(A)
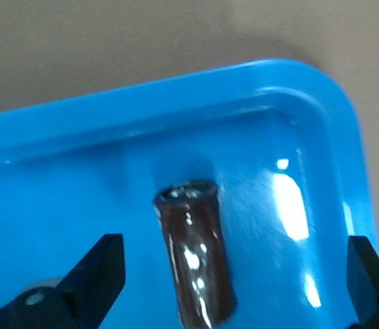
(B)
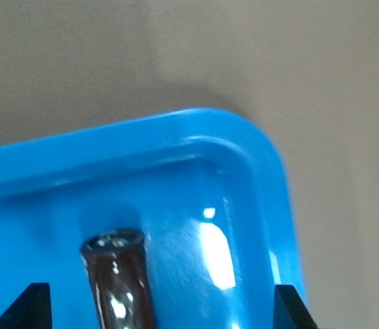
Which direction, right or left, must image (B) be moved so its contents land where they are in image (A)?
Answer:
right
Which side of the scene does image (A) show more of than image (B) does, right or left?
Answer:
left
